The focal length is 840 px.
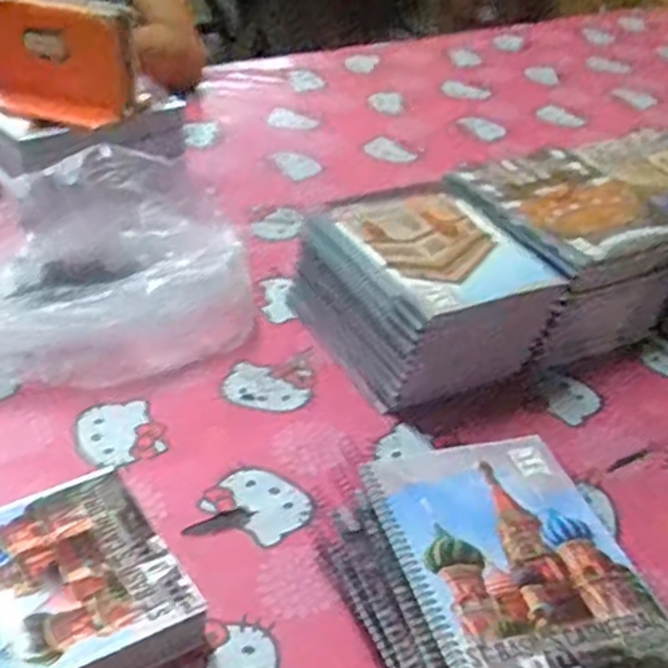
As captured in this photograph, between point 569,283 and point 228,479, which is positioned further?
point 569,283

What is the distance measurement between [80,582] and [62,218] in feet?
1.491

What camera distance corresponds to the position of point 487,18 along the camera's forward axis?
7.805 feet

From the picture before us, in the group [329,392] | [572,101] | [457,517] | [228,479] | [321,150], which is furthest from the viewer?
[572,101]

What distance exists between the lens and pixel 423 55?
5.024 feet

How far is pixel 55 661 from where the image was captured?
1.582 ft

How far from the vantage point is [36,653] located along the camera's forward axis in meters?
0.485

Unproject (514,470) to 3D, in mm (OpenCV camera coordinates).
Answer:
(135, 103, 630)

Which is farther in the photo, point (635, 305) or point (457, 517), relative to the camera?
point (635, 305)

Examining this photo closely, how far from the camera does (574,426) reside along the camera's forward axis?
0.804 meters

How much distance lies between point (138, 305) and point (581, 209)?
1.503 feet

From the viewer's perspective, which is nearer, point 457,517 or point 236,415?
point 457,517

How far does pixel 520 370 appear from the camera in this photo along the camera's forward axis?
2.599 feet

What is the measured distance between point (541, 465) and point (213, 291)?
0.345 meters

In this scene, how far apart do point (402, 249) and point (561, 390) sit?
0.208 meters

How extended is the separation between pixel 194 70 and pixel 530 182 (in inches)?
26.64

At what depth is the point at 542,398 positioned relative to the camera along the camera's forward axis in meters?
0.800

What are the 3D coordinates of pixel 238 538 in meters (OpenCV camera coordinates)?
(-0.073, 0.158, 0.631)

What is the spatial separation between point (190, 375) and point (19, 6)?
44.4 cm

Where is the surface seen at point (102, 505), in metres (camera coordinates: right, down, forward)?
(-0.168, 0.124, 0.589)

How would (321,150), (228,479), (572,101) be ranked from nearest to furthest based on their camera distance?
(228,479) < (321,150) < (572,101)

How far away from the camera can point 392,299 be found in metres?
0.730

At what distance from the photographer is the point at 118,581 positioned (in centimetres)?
53.6
